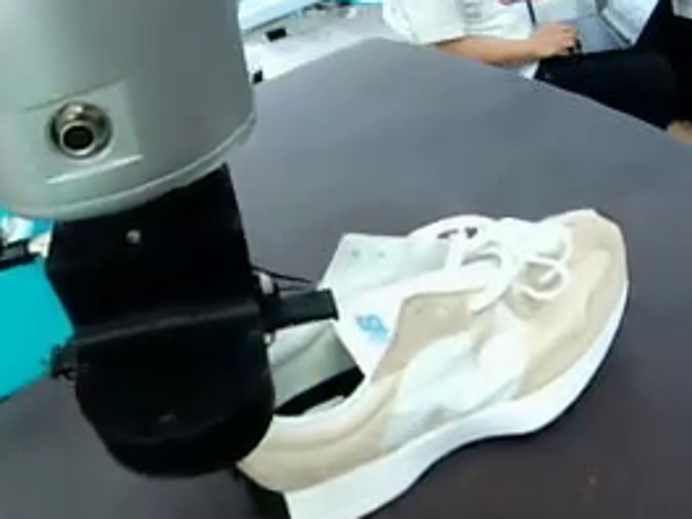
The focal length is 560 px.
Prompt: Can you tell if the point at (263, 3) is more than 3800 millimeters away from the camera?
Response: no

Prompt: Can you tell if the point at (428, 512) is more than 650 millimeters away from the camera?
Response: no

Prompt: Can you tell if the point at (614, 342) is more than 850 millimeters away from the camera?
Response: no

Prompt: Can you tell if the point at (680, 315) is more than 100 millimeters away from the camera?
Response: yes

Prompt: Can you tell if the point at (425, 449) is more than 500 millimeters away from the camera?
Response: no

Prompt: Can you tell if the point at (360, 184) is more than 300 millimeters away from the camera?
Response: yes

